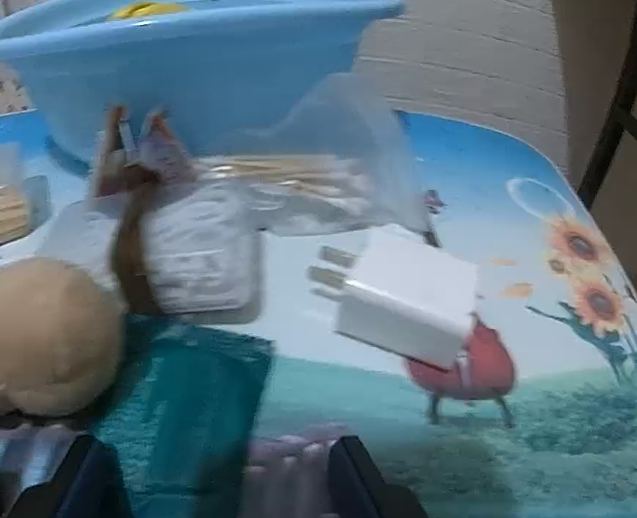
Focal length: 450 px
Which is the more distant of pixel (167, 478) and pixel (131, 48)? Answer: Pixel (131, 48) is more distant.
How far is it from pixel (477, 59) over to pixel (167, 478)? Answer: Roughly 32.0 inches in a straight line.
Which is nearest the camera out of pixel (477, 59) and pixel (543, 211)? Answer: Should be pixel (543, 211).
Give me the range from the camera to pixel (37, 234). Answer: I'd estimate 7.4 inches.
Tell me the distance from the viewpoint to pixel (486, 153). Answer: About 11.5 inches from the camera.
